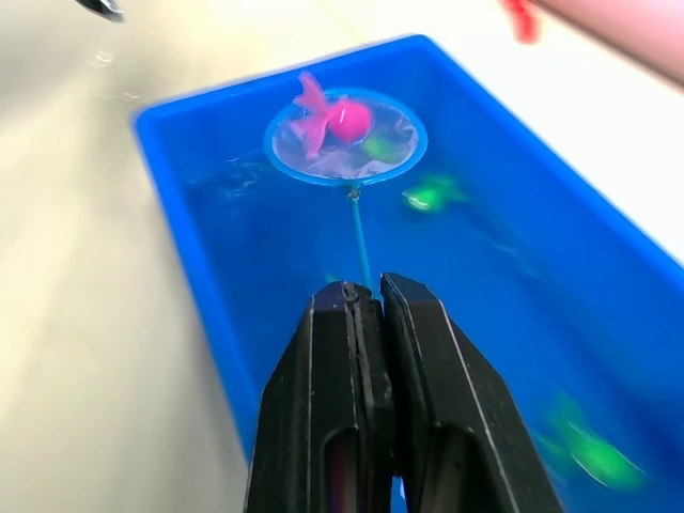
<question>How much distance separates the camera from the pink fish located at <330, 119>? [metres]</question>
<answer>Close to 0.19 metres.</answer>
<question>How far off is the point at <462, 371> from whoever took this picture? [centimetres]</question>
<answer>The camera is 6 centimetres from the point at <462, 371>.</answer>
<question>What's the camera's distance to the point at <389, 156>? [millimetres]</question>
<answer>The point at <389, 156> sits about 184 millimetres away.</answer>
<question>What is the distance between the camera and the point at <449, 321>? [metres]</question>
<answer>It's about 0.07 metres away.</answer>
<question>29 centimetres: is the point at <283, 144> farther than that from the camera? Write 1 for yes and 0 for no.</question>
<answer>0</answer>
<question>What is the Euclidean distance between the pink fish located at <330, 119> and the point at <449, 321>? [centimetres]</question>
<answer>I'd say 14 centimetres.</answer>
